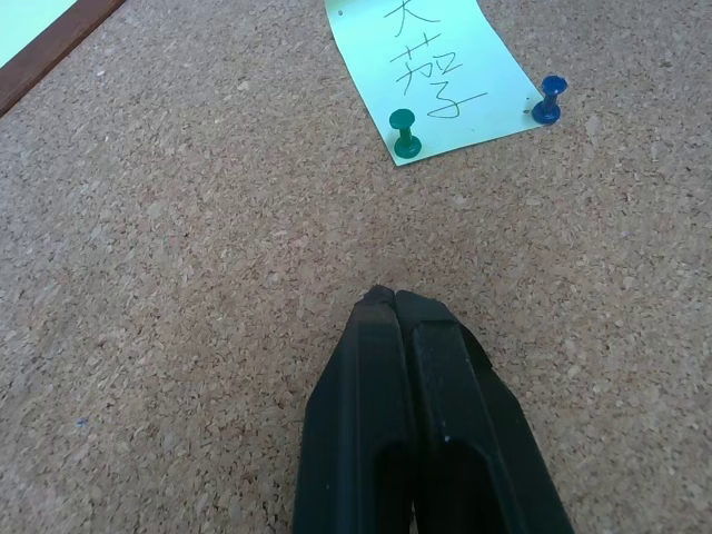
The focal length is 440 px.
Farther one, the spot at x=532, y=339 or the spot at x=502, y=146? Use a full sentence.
Of the two, the spot at x=532, y=339 and the spot at x=502, y=146, the farther is the spot at x=502, y=146.
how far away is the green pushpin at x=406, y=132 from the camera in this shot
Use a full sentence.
From where the picture was taken, the green pushpin at x=406, y=132 is about 4.7 inches away.
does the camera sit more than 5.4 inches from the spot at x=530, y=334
no
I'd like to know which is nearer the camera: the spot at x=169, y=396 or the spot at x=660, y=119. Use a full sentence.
Of the spot at x=169, y=396 and the spot at x=660, y=119, the one in front from the camera's view is the spot at x=169, y=396.
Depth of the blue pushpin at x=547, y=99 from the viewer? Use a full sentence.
The camera is separated from the blue pushpin at x=547, y=99 by 4.8 inches.
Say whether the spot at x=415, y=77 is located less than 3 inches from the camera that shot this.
no
